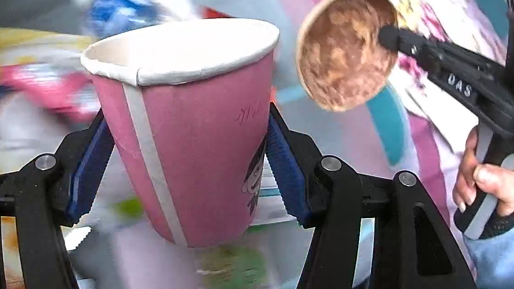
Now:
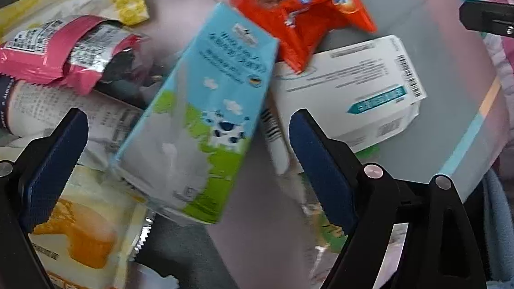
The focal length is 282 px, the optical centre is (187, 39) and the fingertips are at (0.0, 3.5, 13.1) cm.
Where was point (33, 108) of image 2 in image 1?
[20, 120]
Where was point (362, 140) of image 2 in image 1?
[253, 217]
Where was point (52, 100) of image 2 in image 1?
[37, 120]
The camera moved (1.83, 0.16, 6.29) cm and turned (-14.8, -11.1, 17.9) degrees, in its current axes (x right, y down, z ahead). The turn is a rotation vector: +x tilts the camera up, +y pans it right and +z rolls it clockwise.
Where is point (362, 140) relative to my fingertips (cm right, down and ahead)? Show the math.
Match in image 1: (253, 217)
Lens distortion: too large to triangulate
Depth by eye ~ 15.5 cm
Right of the camera ~ 11.8 cm
Down from the camera ~ 6.9 cm
From the fingertips = (right, down, depth) - fingertips = (11.8, 6.9, 15.5) - (0.0, 3.5, 13.1) = (11.8, 3.4, 2.4) cm
If I closed now, would that point be between the fingertips? no
